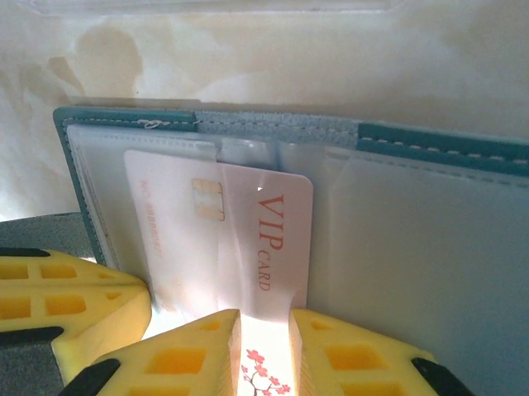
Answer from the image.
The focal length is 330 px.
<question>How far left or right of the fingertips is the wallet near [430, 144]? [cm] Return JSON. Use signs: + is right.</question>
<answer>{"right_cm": 3.2}</answer>
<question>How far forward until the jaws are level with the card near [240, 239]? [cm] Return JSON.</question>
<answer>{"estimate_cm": 0.6}</answer>
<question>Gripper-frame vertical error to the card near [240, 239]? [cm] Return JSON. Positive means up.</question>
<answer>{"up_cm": 2.5}</answer>
